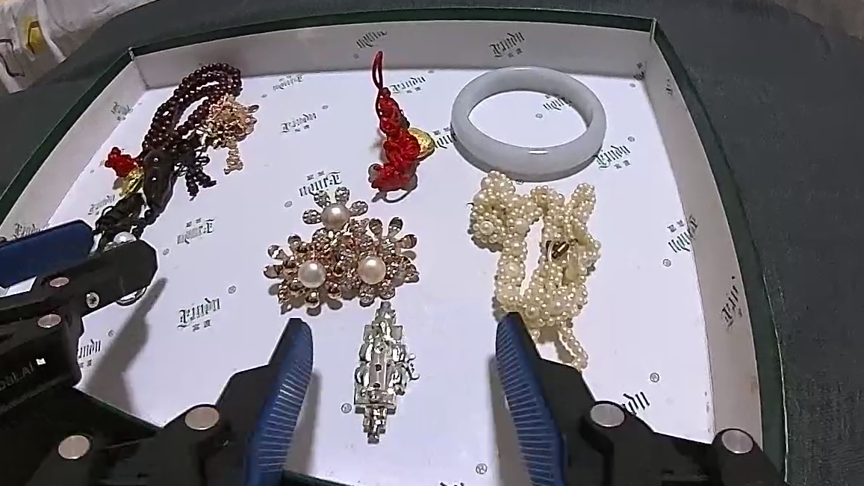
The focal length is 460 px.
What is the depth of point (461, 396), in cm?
12.8
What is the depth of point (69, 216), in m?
0.21
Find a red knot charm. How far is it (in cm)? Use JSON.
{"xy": [395, 141], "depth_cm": 18.6}
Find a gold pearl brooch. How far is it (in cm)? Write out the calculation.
Position in the image: (343, 264)
Endpoints: (279, 304), (400, 219)
Span in pixels = sqrt((400 - 279)^2 + (304 - 219)^2) = 148 px
Real span: about 5.3 cm
Depth = focal length * real span / span in pixels = 460 * 5.3 / 148 = 16.5 cm
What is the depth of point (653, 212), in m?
0.16
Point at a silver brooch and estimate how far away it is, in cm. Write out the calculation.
Position in the image: (384, 372)
Endpoints: (356, 367), (414, 379)
Span in pixels = sqrt((414 - 356)^2 + (379 - 367)^2) = 59 px
Real span: about 1.8 cm
Depth = focal length * real span / span in pixels = 460 * 1.8 / 59 = 14.0 cm
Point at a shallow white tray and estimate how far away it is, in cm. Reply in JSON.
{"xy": [682, 313], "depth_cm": 13.1}
